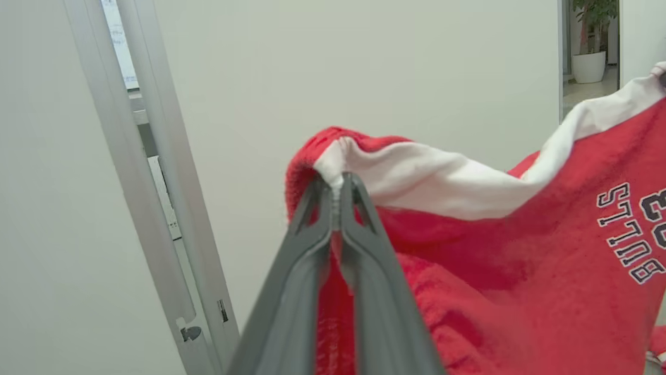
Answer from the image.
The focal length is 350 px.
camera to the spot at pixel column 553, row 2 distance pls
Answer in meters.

0.799 meters.

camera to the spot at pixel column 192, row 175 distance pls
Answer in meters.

0.418 meters.

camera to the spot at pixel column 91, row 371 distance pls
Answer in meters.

0.394 meters.

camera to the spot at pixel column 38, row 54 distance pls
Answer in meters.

0.309 meters.

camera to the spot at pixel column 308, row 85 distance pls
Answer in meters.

0.483 meters.

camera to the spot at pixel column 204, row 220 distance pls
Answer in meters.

0.437 meters.

